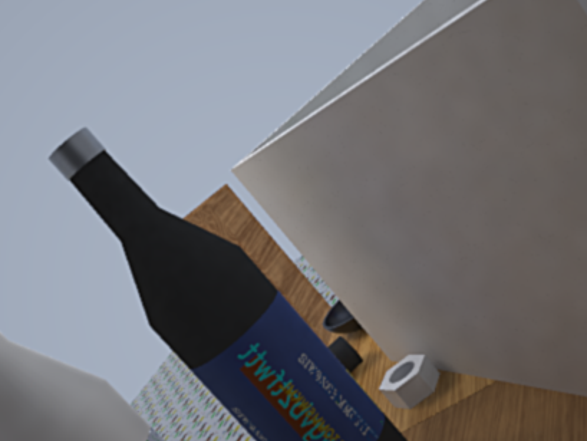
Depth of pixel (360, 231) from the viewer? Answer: 49.5 centimetres
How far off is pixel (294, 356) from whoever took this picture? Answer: 43.6 centimetres
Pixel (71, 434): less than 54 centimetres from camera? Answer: yes
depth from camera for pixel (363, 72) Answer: 65.2 centimetres
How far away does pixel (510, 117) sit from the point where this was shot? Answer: 30.0 centimetres
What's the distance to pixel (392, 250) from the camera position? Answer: 47.7 centimetres
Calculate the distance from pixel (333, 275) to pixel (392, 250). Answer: 12.9 centimetres
